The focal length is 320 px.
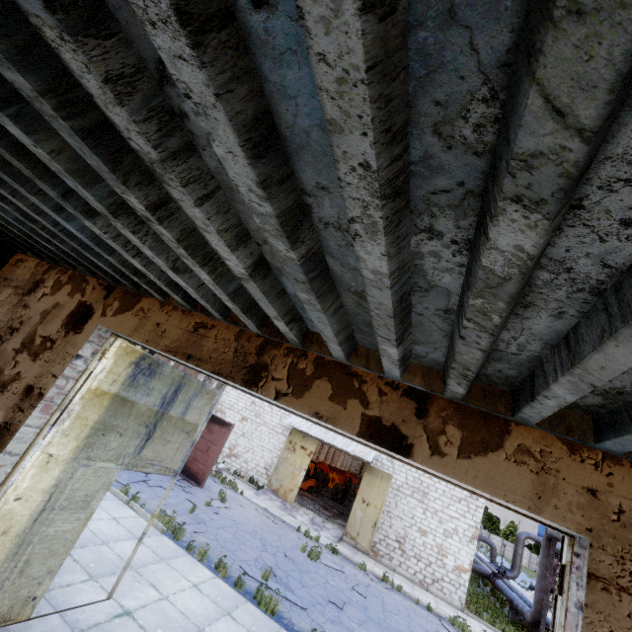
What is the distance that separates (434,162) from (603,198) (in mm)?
523

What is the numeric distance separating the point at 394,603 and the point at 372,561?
4.91 meters

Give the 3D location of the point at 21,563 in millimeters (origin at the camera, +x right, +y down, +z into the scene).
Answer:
(-3903, 3275, 4184)

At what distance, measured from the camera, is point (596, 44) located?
586 millimetres

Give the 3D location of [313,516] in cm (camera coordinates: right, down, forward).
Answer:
(-15, 1189, 1870)

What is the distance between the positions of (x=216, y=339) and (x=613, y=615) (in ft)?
12.6

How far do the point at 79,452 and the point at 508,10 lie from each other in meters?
6.01

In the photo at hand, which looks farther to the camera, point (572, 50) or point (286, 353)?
point (286, 353)

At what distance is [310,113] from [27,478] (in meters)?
5.46

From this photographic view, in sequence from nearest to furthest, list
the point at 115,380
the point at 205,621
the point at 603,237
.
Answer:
the point at 603,237 → the point at 115,380 → the point at 205,621

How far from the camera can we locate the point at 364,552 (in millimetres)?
17203

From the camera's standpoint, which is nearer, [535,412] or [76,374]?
[535,412]

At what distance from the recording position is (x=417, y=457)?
2623mm

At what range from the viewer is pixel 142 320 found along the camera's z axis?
4.23m

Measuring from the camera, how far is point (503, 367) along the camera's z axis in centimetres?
221

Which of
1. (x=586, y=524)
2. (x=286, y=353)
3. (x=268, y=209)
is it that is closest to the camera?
(x=268, y=209)

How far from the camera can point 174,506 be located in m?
11.1

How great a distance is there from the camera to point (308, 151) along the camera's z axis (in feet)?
4.22

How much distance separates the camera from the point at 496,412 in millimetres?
2564

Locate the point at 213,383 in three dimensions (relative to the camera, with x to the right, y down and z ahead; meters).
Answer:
(-17.21, 11.39, 53.22)

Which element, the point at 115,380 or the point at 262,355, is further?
the point at 115,380

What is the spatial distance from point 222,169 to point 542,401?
7.72 ft

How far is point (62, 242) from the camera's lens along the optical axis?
3.88m
